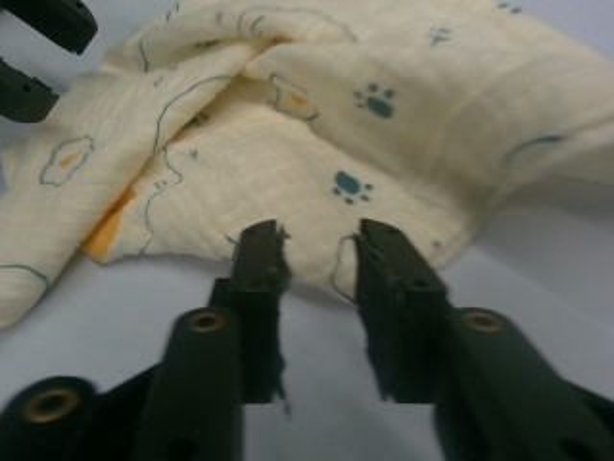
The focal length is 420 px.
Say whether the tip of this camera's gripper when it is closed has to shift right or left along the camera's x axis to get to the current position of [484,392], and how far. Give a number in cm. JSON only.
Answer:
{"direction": "right", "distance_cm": 2.1}

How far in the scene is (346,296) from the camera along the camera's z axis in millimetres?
127

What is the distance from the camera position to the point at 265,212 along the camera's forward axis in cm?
14.0

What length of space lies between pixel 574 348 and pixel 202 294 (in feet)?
0.386

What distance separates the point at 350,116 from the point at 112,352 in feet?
0.402

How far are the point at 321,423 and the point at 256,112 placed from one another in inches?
4.83

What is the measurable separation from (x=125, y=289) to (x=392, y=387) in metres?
0.117

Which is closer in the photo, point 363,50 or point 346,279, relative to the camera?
point 346,279

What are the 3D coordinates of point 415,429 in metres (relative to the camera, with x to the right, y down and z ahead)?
(0.031, 0.057, 0.120)

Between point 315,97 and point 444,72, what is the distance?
4.8 centimetres

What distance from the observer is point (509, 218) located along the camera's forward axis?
0.147m

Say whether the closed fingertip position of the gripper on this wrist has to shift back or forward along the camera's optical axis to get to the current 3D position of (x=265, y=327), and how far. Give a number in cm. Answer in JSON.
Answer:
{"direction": "back", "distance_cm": 3.8}

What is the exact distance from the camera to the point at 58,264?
0.152m

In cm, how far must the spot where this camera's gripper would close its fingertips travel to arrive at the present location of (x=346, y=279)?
1.3

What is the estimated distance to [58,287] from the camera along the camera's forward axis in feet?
0.525

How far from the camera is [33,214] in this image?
154 mm

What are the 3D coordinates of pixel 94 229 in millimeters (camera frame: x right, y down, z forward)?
(-84, 0, 160)

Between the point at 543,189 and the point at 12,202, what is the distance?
201 mm

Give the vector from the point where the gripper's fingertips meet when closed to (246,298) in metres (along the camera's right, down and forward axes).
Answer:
(-0.013, 0.006, -0.038)

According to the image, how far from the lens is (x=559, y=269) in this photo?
0.444 ft

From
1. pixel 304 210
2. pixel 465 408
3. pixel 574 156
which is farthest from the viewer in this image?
pixel 304 210

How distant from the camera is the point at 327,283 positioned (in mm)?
123

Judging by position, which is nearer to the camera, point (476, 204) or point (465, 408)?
point (465, 408)

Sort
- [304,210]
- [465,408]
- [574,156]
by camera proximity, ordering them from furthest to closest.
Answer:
1. [304,210]
2. [574,156]
3. [465,408]

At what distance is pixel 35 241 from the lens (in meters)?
0.148

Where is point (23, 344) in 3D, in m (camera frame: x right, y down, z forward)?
(-0.106, 0.043, 0.150)

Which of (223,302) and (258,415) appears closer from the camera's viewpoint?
(223,302)
